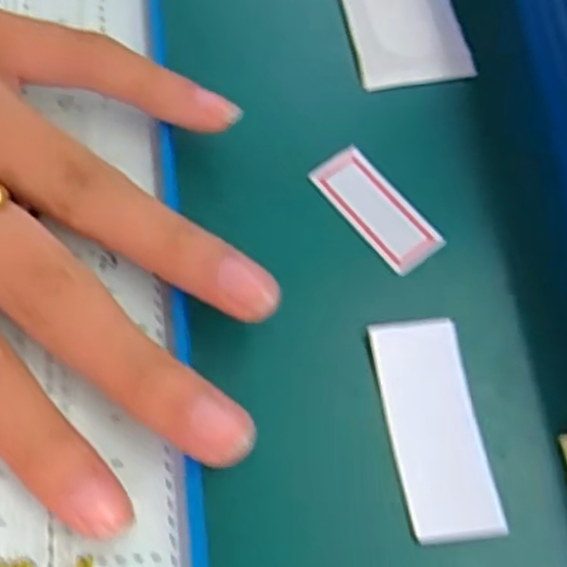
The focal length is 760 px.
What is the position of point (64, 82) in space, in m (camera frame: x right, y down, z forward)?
(-0.056, -0.051, 0.184)

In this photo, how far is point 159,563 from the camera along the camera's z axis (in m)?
0.159

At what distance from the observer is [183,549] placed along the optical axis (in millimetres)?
160

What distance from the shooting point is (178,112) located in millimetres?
183

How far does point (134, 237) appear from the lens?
16.7 cm

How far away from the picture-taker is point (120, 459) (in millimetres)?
166

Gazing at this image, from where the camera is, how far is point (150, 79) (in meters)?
0.181

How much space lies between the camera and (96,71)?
0.181m

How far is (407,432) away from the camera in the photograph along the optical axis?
176mm

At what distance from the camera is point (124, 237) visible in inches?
6.59
